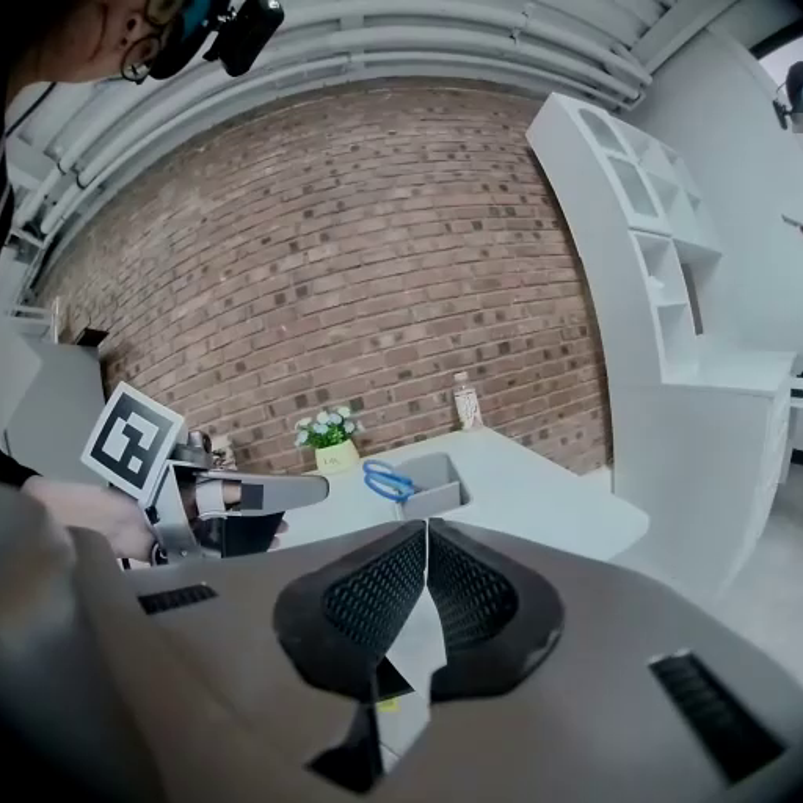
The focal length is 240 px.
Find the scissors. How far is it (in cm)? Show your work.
Position in the image: (383, 480)
Endpoints: (364, 466), (410, 496)
Size in the image = √((410 − 364)² + (496 − 466)²) = 55 px
Actual size ≈ 7.0 cm
Depth = focal length × actual size ÷ size in the image = 240 × 7.0 ÷ 55 = 30.5 cm
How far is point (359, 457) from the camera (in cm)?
76.5
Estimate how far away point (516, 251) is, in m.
0.769
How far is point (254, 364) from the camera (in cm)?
68.3
